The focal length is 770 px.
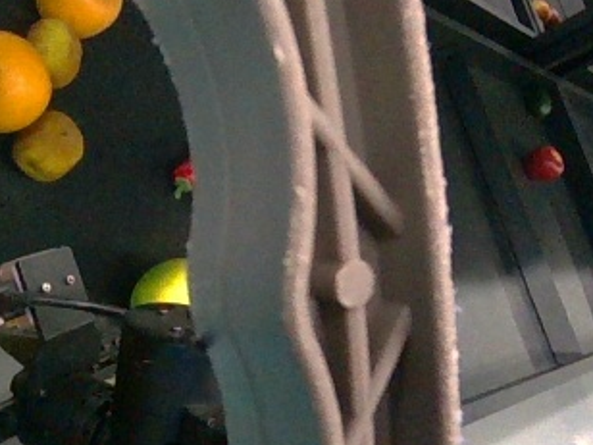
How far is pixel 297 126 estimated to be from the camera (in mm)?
62

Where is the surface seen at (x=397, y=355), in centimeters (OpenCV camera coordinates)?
(0.9, 1.2, 6.9)

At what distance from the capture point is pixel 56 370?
0.390m

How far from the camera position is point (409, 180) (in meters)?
0.068

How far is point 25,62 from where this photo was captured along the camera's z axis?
604 mm

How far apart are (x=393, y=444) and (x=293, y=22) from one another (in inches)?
1.49

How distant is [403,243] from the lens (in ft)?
0.226

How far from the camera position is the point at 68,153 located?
645 mm

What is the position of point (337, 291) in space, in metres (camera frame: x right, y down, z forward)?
(0.003, 0.006, 0.063)

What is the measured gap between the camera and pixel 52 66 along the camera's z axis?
0.675 m

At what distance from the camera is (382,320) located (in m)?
0.068

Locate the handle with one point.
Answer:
(305, 205)
